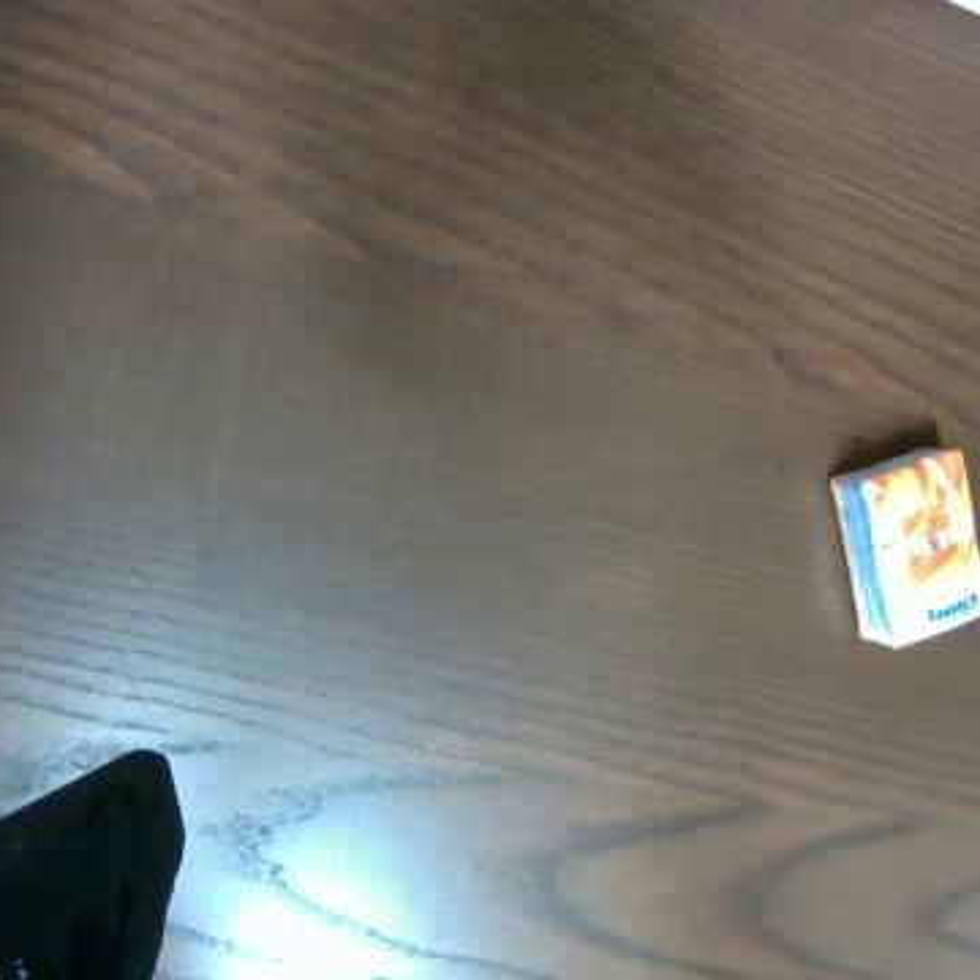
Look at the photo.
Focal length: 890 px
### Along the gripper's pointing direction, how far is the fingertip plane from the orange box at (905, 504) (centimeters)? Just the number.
25.3

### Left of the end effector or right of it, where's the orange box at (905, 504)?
right

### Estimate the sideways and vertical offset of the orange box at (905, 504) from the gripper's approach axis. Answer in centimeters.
right by 12.7, down by 9.2

